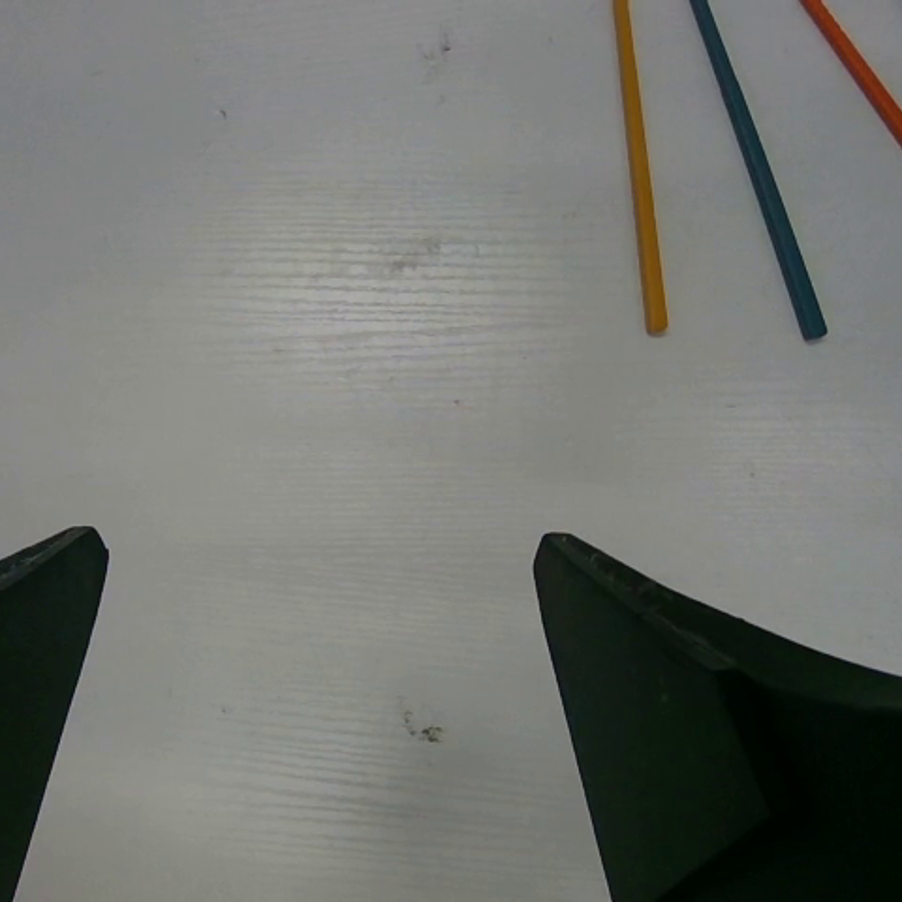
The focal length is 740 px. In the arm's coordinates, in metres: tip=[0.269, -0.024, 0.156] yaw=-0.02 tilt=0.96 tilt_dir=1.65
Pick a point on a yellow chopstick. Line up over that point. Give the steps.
Yellow chopstick: pixel (636, 123)
Spot straight below the gripper: (382, 533)
Error right in the picture ≈ 0.098 m
Error up in the picture ≈ 0.157 m
Picture right, in the arm's axes = (cos(yaw), sin(yaw)) = (cos(-0.02), sin(-0.02)) = (1.000, -0.020)
Picture up, in the arm's axes = (-sin(yaw), cos(yaw)) = (0.020, 1.000)
Move = error right × picture right + error up × picture up = 0.098 × (1.000, -0.020) + 0.157 × (0.020, 1.000) = (0.101, 0.155) m
New position = tip + move = (0.269, -0.024) + (0.101, 0.155) = (0.370, 0.131) m
Distance to move = √(0.101² + 0.155²) = 0.185 m
Lined up before the move (within 0.02 m)? 0.185 ≥ 0.02, so no
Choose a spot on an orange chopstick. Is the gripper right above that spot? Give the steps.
Orange chopstick: pixel (889, 111)
Spot straight below the gripper: (382, 533)
Error right in the picture ≈ 0.186 m
Error up in the picture ≈ 0.154 m
Picture right, in the arm's axes = (cos(yaw), sin(yaw)) = (cos(-0.02), sin(-0.02)) = (1.000, -0.020)
Picture up, in the arm's axes = (-sin(yaw), cos(yaw)) = (0.020, 1.000)
Move = error right × picture right + error up × picture up = 0.186 × (1.000, -0.020) + 0.154 × (0.020, 1.000) = (0.189, 0.150) m
New position = tip + move = (0.269, -0.024) + (0.189, 0.150) = (0.458, 0.126) m
Distance to move = √(0.189² + 0.150²) = 0.241 m
Lined up (within 0.02 m)? 0.241 ≥ 0.02, so no
